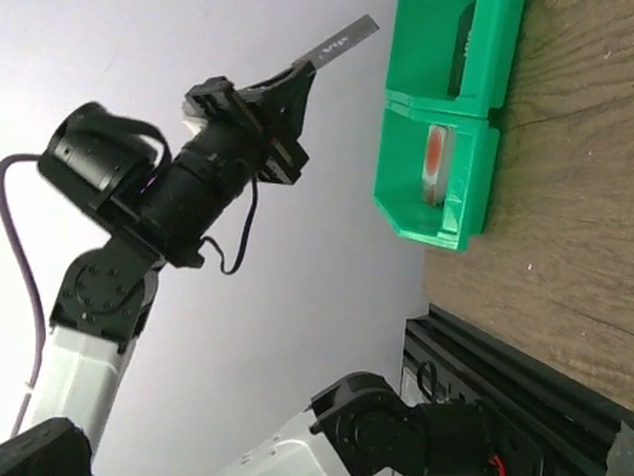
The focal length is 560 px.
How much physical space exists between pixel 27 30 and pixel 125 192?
426 mm

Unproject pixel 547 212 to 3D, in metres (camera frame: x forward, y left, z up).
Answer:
(0.417, -0.175, 0.019)

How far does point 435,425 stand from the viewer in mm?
447

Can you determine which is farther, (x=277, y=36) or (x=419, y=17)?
(x=277, y=36)

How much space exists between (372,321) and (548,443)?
407mm

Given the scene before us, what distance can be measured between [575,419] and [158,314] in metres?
0.542

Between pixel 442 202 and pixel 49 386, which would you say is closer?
pixel 49 386

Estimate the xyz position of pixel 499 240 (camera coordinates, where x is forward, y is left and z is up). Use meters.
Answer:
(0.494, -0.164, -0.002)

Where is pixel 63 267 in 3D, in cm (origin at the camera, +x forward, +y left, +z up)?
(73.4, 32.7, -3.8)

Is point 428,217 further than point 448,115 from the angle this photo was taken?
Yes

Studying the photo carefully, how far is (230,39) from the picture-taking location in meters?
0.735

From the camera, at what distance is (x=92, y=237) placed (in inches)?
28.90

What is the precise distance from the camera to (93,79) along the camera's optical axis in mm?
720

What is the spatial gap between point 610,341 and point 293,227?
485 mm

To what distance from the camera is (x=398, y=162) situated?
650 millimetres

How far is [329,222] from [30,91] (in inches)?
16.15

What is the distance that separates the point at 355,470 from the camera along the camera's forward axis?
1.404ft

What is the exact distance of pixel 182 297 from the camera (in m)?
0.753

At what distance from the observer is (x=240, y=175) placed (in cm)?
45.3

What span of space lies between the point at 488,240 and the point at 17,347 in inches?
23.94

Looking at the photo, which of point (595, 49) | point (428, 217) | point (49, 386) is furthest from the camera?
point (428, 217)

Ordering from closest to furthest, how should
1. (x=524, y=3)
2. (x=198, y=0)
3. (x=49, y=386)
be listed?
(x=49, y=386) < (x=524, y=3) < (x=198, y=0)

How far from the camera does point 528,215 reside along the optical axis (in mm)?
445
